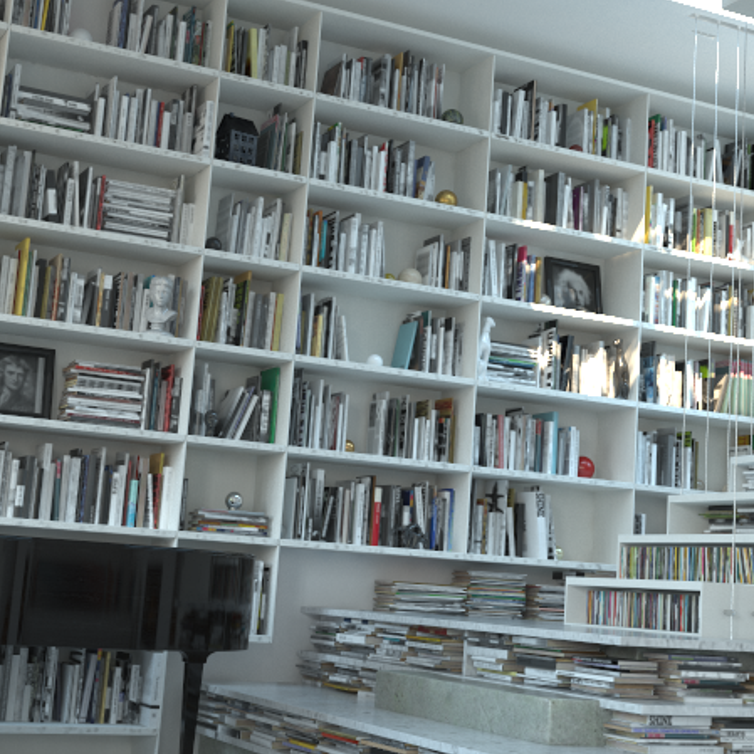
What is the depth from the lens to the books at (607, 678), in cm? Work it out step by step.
Edge pixels: (570, 676), (659, 678)
Physical span across the line of sight: about 26.4 cm
Span in the image = sqrt((659 - 570)^2 + (678 - 676)^2) = 89 px
Focal length: about 1490 px
Distance = focal length * physical span / span in the image = 1490 * 26.4 / 89 = 442.0 cm
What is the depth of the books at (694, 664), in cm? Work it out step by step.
Edge pixels: (658, 667), (741, 662)
Physical span across the line of sight: about 24.5 cm
Span in the image = sqrt((741 - 658)^2 + (667 - 662)^2) = 83 px
Distance = focal length * physical span / span in the image = 1490 * 24.5 / 83 = 439.8 cm
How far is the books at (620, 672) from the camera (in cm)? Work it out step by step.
Edge pixels: (573, 668), (657, 671)
Physical span across the line of sight: about 24.9 cm
Span in the image = sqrt((657 - 573)^2 + (671 - 668)^2) = 84 px
Distance = focal length * physical span / span in the image = 1490 * 24.9 / 84 = 441.7 cm
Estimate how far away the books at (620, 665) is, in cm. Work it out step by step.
Edge pixels: (573, 661), (657, 668)
Physical span across the line of sight: about 25.1 cm
Span in the image = sqrt((657 - 573)^2 + (668 - 661)^2) = 84 px
Distance = focal length * physical span / span in the image = 1490 * 25.1 / 84 = 445.2 cm
